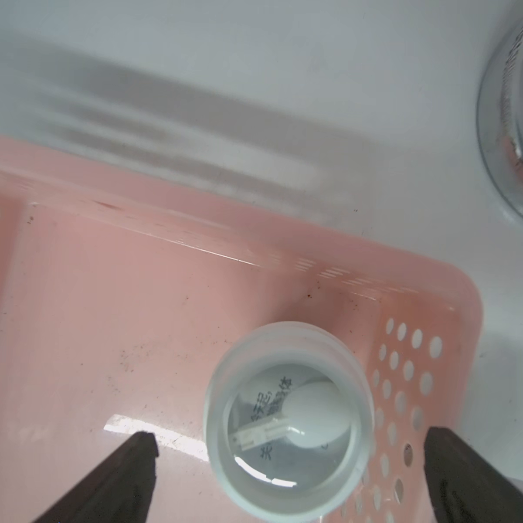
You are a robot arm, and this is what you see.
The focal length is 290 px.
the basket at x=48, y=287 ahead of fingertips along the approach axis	10 centimeters
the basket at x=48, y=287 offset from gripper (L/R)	Left: 15 centimeters
